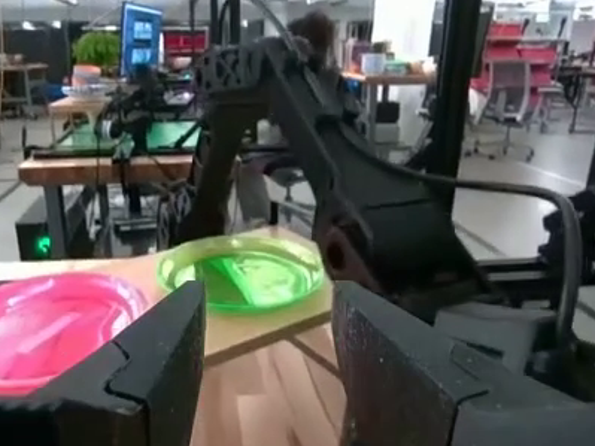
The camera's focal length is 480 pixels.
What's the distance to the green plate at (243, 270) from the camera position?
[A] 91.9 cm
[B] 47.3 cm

B

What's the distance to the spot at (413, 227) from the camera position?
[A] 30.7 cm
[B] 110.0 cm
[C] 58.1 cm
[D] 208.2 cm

A

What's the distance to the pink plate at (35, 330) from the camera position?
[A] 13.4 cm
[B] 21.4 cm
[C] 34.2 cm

C

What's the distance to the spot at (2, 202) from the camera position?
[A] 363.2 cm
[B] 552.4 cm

A

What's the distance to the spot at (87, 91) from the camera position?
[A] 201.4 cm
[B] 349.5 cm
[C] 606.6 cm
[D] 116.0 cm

A

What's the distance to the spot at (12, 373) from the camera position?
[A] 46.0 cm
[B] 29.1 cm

B

